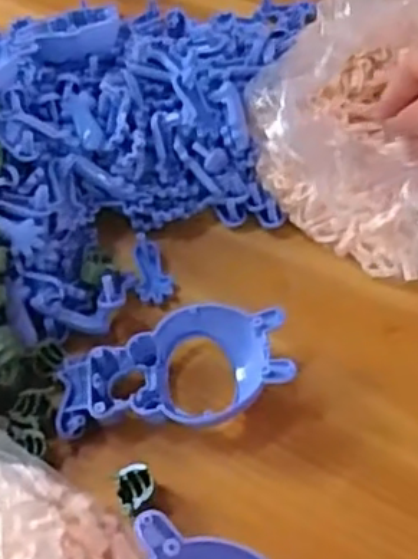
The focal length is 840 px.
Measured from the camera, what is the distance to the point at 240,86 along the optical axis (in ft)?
1.500

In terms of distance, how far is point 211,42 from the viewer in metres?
0.482

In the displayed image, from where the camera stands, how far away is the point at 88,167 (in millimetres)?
447

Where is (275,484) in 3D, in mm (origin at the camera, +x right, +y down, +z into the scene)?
(29, 90, 369)

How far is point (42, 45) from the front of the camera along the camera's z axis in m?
0.479

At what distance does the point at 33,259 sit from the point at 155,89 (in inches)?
4.94

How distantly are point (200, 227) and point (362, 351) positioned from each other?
12.1 centimetres

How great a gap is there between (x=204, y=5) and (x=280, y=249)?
9.26 inches

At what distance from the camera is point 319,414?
394mm

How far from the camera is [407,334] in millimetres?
409

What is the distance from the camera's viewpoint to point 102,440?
0.396 metres

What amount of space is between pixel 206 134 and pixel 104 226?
0.252ft

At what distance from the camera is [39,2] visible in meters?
0.627

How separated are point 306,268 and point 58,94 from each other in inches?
6.71

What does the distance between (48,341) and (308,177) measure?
155 millimetres

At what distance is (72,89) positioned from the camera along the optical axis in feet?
1.543

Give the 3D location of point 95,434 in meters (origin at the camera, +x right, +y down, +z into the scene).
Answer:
(-0.053, 0.073, 0.398)

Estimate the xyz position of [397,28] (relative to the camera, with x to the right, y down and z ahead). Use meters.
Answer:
(0.115, -0.153, 0.500)
